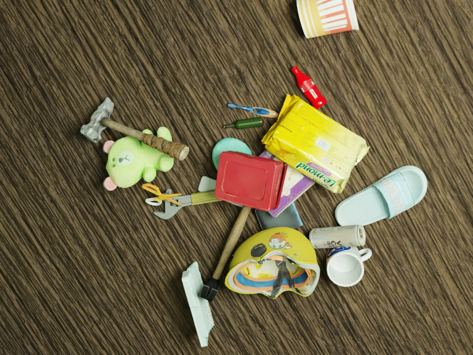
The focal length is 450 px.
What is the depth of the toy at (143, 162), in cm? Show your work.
Opposite edges: (104, 181), (174, 161)
Real span: about 19.2 cm
Span in the image = sqrt((174 - 104)^2 + (181 - 161)^2) = 73 px
Distance from the camera = focal length * real span / span in the image = 450 * 19.2 / 73 = 118.4 cm
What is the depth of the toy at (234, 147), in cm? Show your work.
Opposite edges: (212, 161), (247, 146)
Real span: about 10.1 cm
Span in the image = sqrt((247 - 212)^2 + (161 - 146)^2) = 38 px
Distance from the camera = focal length * real span / span in the image = 450 * 10.1 / 38 = 119.6 cm
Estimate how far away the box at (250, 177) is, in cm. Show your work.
Opposite edges: (216, 172), (282, 187)
Real span: about 16.7 cm
Span in the image = sqrt((282 - 216)^2 + (187 - 172)^2) = 68 px
Distance from the camera = focal length * real span / span in the image = 450 * 16.7 / 68 = 110.5 cm
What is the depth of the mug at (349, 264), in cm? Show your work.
Opposite edges: (327, 257), (371, 257)
Real span: about 11.3 cm
Span in the image = 371 - 327 = 44 px
Distance from the camera = focal length * real span / span in the image = 450 * 11.3 / 44 = 115.6 cm
